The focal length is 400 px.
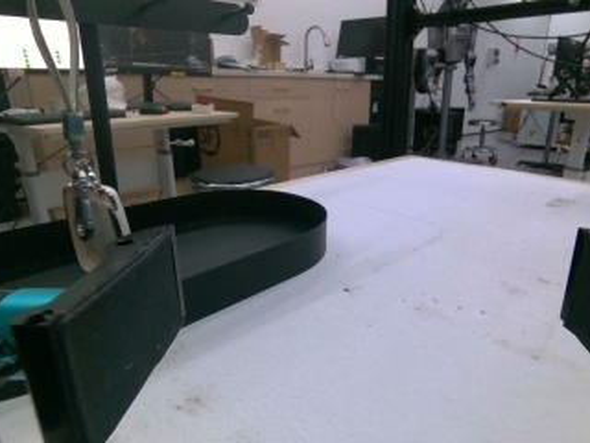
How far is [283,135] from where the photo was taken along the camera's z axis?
255.7cm

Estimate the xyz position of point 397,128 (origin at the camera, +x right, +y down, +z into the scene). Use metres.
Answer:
(0.371, -0.335, 1.413)

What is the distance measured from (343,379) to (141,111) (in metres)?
1.61

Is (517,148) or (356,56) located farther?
(517,148)

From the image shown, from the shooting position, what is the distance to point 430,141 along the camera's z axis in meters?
3.53

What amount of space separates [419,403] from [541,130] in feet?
13.22

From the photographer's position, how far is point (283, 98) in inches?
115.62

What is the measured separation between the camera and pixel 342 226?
395 mm

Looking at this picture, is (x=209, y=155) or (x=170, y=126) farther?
(x=209, y=155)

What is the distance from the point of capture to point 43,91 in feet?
6.89

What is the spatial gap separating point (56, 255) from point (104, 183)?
6.5cm

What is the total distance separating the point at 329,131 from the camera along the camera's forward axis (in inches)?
129.52

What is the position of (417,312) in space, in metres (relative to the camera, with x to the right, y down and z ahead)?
(0.077, 0.057, 0.245)

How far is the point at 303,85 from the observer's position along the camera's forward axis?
3034 mm

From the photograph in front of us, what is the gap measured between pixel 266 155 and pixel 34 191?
1.27 m

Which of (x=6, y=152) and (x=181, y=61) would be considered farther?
(x=6, y=152)

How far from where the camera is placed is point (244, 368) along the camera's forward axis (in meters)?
0.20
